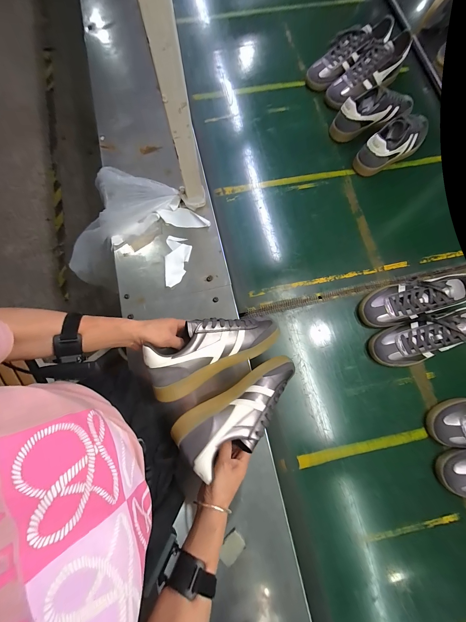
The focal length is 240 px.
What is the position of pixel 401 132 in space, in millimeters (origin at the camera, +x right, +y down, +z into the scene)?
(459, -485, 656)

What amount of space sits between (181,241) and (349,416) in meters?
0.587

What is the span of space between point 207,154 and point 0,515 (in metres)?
0.836

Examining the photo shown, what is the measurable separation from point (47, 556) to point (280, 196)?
775mm

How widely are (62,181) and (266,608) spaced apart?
6.763ft

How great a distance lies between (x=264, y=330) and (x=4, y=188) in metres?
1.951

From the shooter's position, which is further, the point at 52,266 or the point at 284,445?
the point at 52,266

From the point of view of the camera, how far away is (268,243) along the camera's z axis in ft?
2.152

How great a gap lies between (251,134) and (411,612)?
48.96 inches

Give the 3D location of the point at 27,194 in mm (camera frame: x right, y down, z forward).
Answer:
(-1257, -712, 1473)

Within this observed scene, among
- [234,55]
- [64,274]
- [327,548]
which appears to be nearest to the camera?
[327,548]

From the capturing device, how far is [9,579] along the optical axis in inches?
5.99

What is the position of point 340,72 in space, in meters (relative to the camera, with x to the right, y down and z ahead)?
(0.341, -0.756, 0.766)

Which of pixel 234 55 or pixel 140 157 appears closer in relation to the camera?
pixel 140 157

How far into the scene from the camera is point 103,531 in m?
0.213

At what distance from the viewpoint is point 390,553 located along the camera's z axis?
1.963 feet

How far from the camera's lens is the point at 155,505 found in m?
0.361

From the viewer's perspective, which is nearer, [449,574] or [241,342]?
[241,342]

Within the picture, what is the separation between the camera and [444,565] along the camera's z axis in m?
0.548

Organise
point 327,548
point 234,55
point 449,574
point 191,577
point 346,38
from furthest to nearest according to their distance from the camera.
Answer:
1. point 234,55
2. point 346,38
3. point 449,574
4. point 327,548
5. point 191,577

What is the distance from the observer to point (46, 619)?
0.156m

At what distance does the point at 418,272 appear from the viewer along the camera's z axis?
2.104ft

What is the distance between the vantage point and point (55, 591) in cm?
16.8
